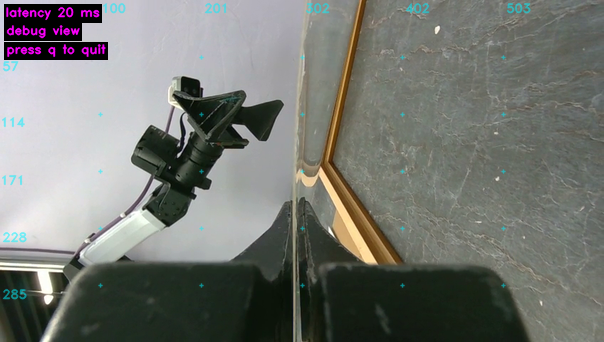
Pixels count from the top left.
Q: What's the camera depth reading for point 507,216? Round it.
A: 0.16 metres.
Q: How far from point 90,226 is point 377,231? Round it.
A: 0.96 metres.
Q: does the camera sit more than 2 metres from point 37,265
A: Nope.
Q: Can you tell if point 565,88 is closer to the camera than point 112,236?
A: Yep.
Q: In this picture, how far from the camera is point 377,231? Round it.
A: 0.30 metres.
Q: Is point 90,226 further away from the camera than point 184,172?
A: Yep.
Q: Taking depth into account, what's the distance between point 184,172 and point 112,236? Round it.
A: 0.19 metres.
